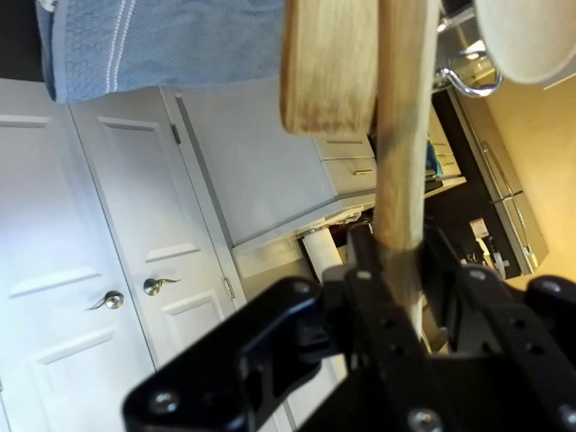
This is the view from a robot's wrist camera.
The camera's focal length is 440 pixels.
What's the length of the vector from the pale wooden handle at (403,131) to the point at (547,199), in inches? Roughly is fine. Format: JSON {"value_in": 163}
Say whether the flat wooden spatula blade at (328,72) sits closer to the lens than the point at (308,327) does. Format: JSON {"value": false}
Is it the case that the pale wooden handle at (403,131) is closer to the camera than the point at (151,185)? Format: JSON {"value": true}
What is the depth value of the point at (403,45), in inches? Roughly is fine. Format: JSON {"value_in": 5}
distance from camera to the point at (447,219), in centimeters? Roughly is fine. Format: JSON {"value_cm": 346}
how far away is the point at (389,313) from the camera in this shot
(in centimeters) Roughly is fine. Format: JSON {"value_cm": 10}
